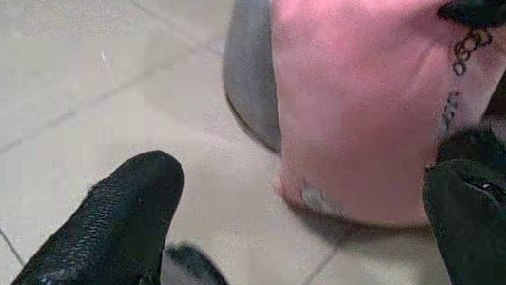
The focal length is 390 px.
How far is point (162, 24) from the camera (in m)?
1.03
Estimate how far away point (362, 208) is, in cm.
55.4
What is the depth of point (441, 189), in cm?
9.5
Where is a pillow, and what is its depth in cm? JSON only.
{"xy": [380, 77], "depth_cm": 42.3}
